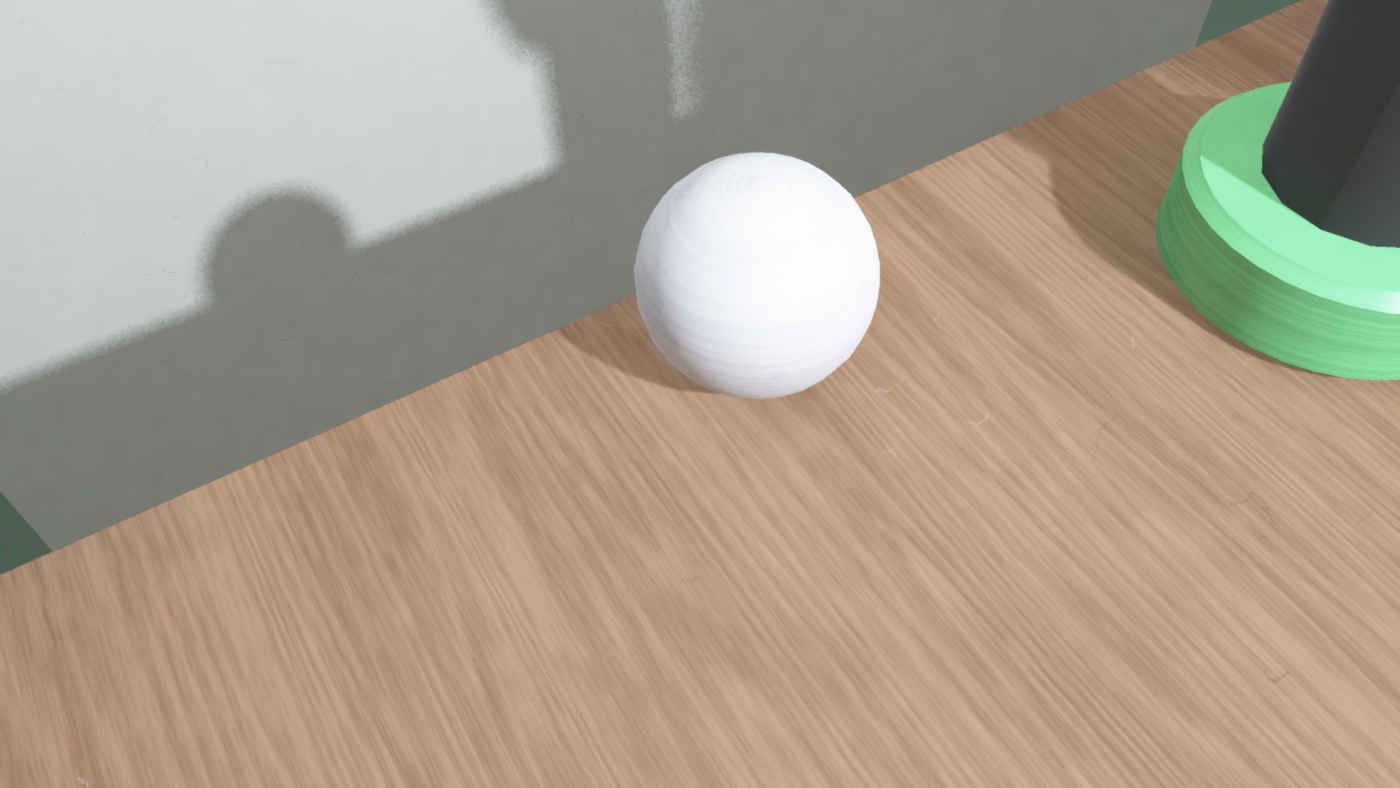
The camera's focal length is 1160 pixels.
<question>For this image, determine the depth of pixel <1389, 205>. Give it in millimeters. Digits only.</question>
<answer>307</answer>
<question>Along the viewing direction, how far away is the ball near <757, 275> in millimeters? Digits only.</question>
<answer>283</answer>
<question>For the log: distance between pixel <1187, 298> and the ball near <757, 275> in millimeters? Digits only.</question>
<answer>148</answer>
